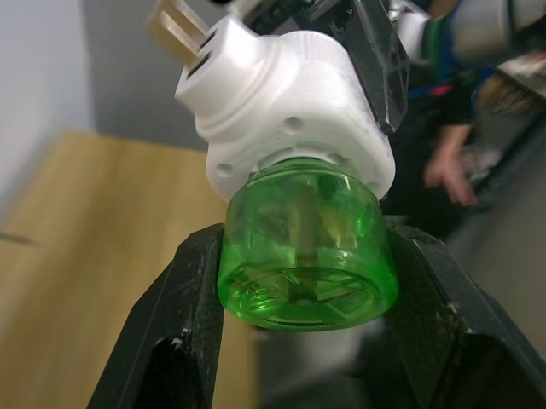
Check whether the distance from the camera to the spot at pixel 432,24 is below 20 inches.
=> yes
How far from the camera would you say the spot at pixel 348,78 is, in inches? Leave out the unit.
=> 3.6
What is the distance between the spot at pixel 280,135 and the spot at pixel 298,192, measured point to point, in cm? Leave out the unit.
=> 2.0
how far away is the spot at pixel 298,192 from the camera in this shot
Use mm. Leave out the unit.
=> 80
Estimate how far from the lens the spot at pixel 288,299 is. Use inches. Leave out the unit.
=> 3.1
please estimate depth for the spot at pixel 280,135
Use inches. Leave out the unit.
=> 3.6
